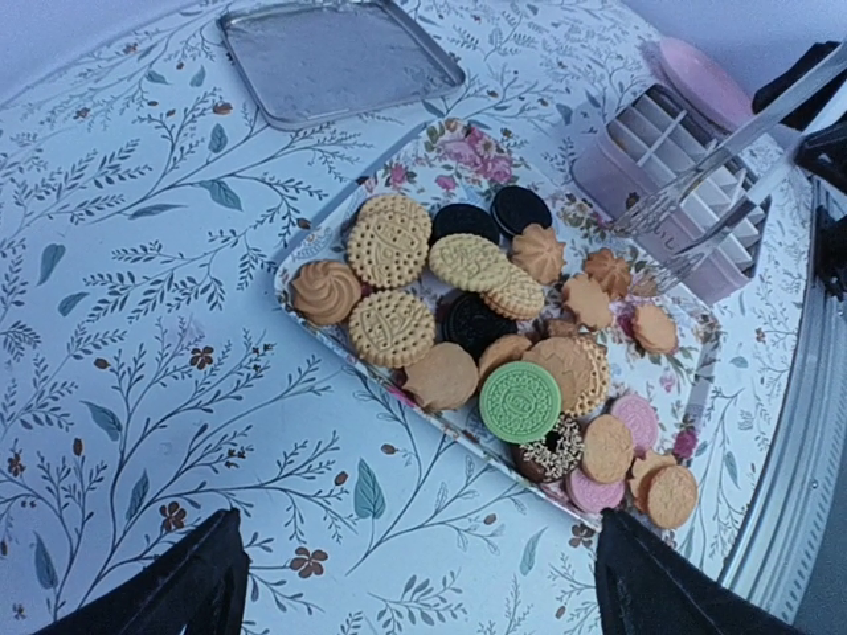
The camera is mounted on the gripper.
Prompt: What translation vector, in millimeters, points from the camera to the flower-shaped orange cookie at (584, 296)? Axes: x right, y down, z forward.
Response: (111, -10, 291)

